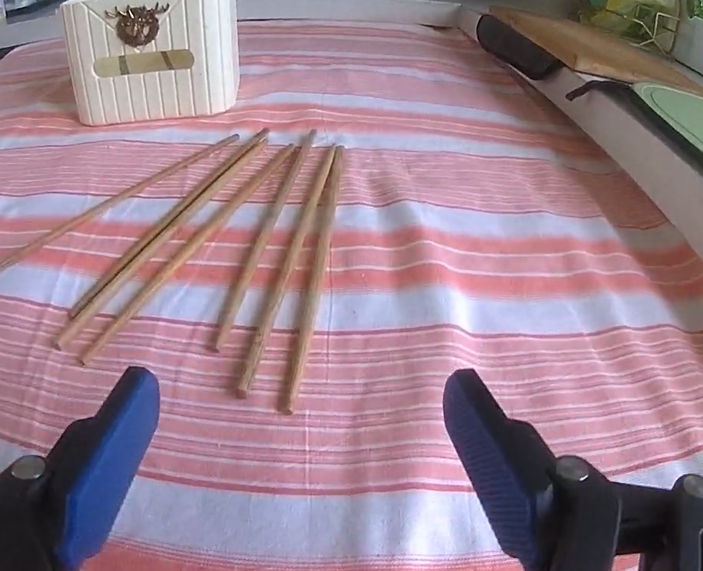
Q1. Which is nearer to us in this shot, pixel (422, 518) or the box at (155, 69)?
A1. pixel (422, 518)

Q2. What's the length of the vector from the box at (155, 69) to pixel (286, 546)? Report lengths in centimeters.
A2. approximately 38.8 cm

Q3. How much extra depth does pixel (333, 57) have over pixel (28, 212)? Report lengths in centimeters.
A3. approximately 28.2 cm

Q4. Tell me how far into the scene pixel (286, 546) sits, measured from the camera. Report lengths in centimeters.
A4. approximately 14.2 cm

Q5. please estimate depth for pixel (690, 247)
Report lengths in centimeters.
A5. approximately 28.4 cm

